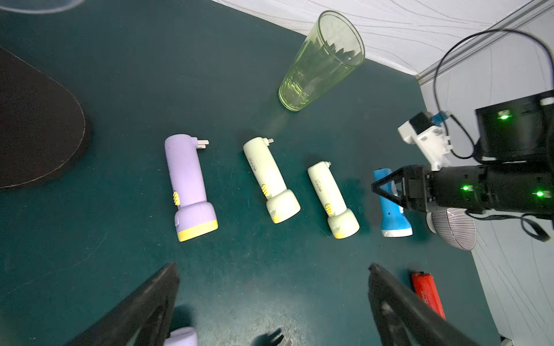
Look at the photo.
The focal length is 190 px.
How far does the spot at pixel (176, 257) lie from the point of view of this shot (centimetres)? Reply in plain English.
About 23.8 cm.
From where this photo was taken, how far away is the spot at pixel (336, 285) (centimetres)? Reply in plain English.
32.1 cm from the camera.
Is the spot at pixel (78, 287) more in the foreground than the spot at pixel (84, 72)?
yes
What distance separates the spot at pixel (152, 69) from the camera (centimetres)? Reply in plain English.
Depth: 28.2 cm.
